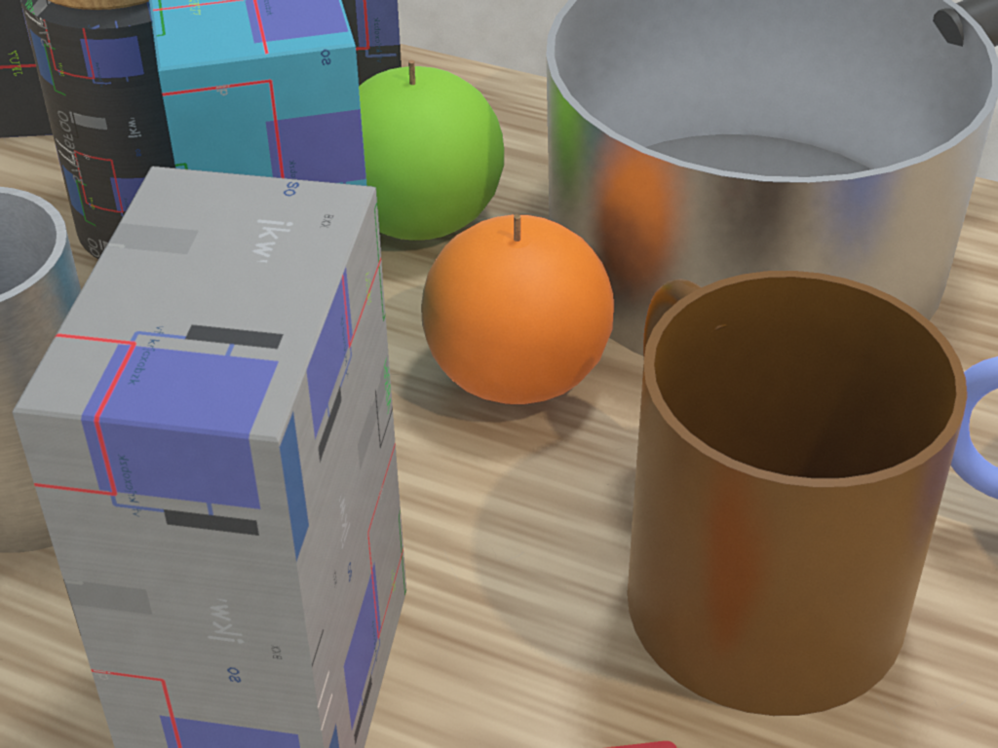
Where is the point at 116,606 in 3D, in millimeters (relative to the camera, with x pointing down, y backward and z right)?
(58, -394, -96)

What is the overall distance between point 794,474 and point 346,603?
181 millimetres

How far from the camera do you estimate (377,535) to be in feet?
1.522

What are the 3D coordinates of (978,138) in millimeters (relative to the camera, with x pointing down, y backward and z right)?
(-85, -565, 173)

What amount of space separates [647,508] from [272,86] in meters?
0.169

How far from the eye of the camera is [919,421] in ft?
1.576

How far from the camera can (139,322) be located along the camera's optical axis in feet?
1.219

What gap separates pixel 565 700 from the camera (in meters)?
0.491

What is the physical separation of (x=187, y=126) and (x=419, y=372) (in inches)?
6.46

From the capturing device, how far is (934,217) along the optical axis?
568mm

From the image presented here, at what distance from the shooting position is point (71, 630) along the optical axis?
1.685ft

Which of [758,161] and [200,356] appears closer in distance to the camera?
[200,356]

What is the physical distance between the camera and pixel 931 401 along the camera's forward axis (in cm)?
47.0

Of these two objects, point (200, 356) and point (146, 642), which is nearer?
point (200, 356)

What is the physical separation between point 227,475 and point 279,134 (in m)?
0.160

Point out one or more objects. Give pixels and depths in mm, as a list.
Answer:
- mug [771, 546]: 435 mm
- pot [768, 122]: 708 mm

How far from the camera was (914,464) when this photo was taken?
0.422 m

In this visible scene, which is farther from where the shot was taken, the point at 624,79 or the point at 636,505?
the point at 624,79
